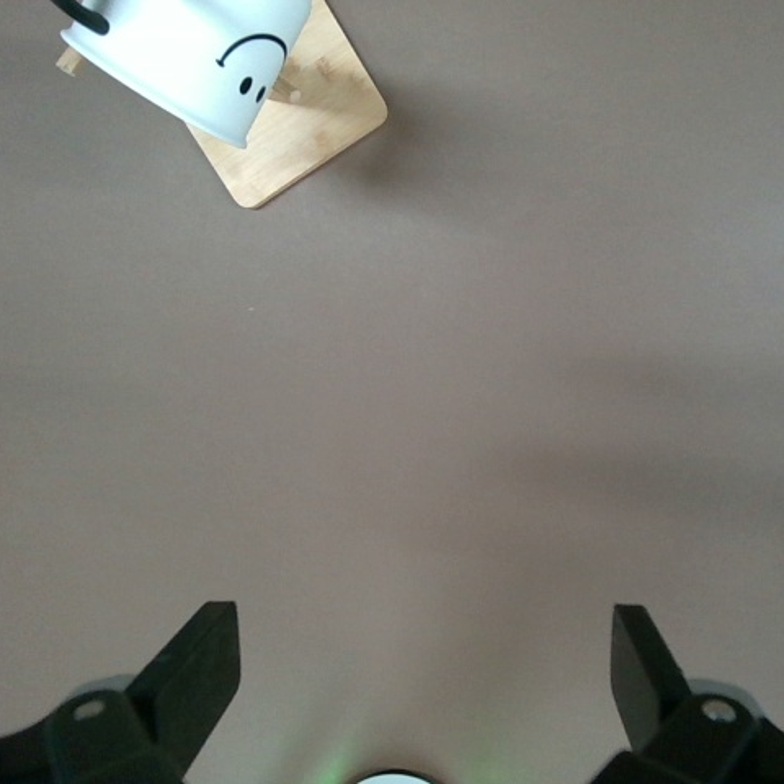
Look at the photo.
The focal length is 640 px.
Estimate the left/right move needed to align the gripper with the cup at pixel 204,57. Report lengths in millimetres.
112mm to the left
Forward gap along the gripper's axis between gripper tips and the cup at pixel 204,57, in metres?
about 0.149m
